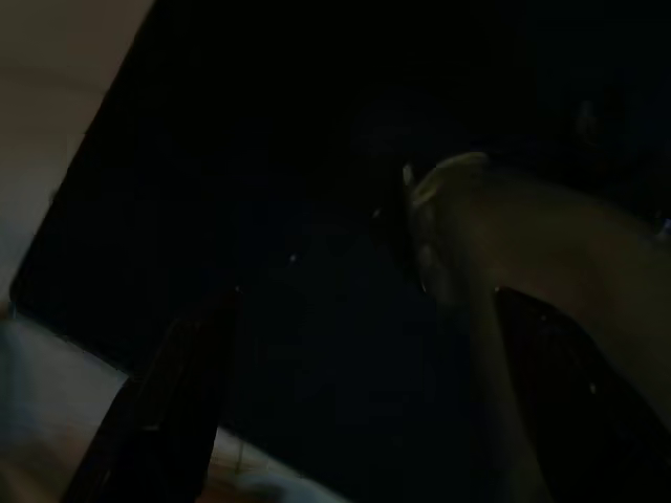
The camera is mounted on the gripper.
How far from the spot at pixel (x=529, y=316) is the spot at pixel (x=192, y=329), in mm? A rough figure will do. Digits only.
70
Give me the direct distance from the spot at pixel (x=131, y=50) to the spot at pixel (x=141, y=394). (in mm) A rough figure will do. Digits only.
570
is the spot at pixel (x=557, y=335) closer than 180 millimetres to the camera
(yes/no)
yes
Distance of the spot at pixel (x=141, y=394) from the lens, in mm? A rough figure will do. Digits only.
67
Work out how far the spot at pixel (x=529, y=316) is from the camera's viewpoint. (in mm) A rough figure will do. Digits only.
90
